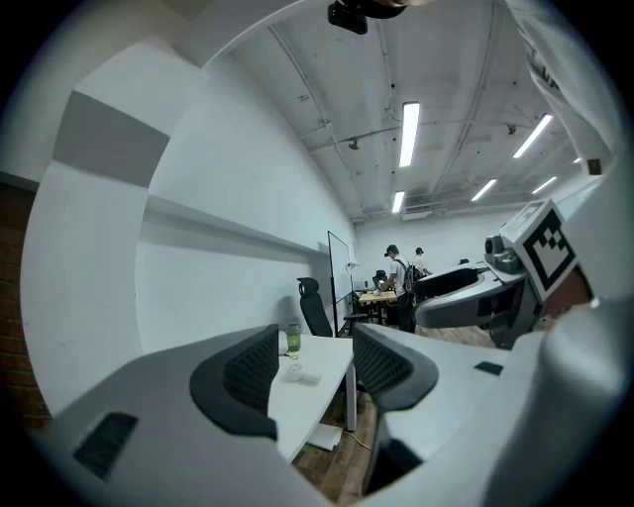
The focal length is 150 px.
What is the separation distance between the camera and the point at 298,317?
145.8cm

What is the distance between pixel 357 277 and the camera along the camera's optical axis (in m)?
4.490

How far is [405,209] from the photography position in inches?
166.49

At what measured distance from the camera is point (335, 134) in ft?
6.153

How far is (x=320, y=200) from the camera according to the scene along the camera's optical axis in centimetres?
217.4

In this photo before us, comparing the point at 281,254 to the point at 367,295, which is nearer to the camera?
the point at 281,254

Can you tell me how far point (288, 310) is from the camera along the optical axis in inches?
52.50

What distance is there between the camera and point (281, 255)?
1369mm

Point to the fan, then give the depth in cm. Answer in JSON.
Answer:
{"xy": [298, 373], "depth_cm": 46.7}

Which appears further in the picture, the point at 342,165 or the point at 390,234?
the point at 390,234

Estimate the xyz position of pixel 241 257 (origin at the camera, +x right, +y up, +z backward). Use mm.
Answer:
(-503, -32, -948)

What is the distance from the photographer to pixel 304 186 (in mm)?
1706

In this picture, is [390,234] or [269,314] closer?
[269,314]

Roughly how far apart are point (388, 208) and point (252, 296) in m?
4.814

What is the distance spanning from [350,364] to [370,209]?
4528mm

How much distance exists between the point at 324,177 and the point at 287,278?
2.104m

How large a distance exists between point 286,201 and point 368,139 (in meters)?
1.991

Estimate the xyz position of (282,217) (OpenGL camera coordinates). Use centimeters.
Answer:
(-27.1, 29.7, -119.6)
